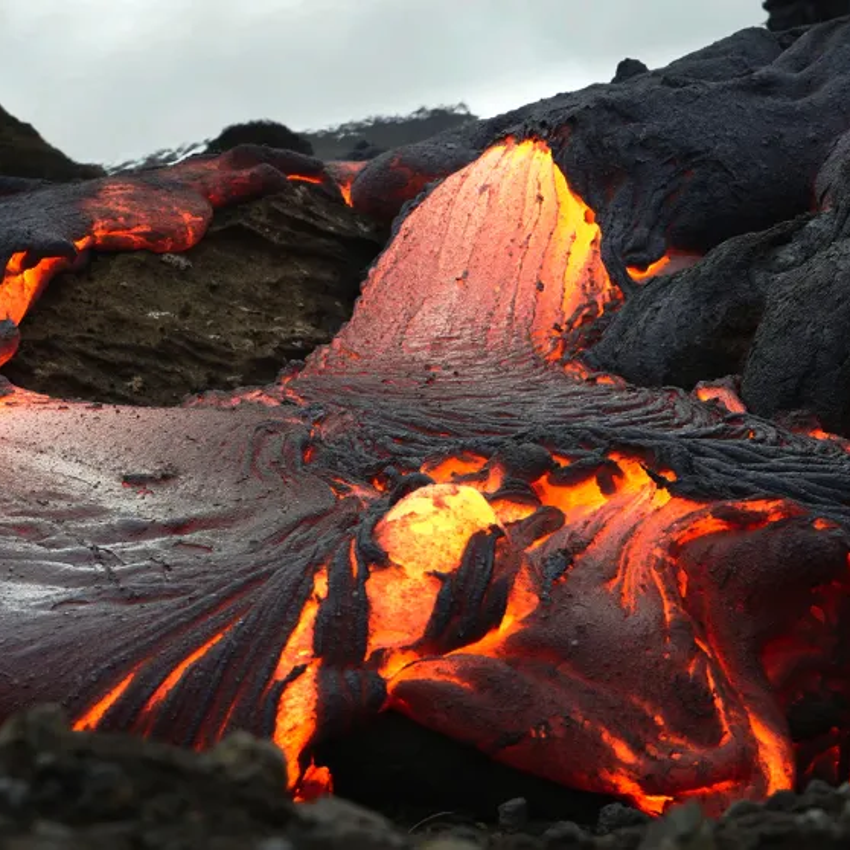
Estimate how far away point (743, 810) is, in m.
1.581
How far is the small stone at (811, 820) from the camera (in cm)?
137.1
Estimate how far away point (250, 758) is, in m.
1.239
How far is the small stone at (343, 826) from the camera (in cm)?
117.7
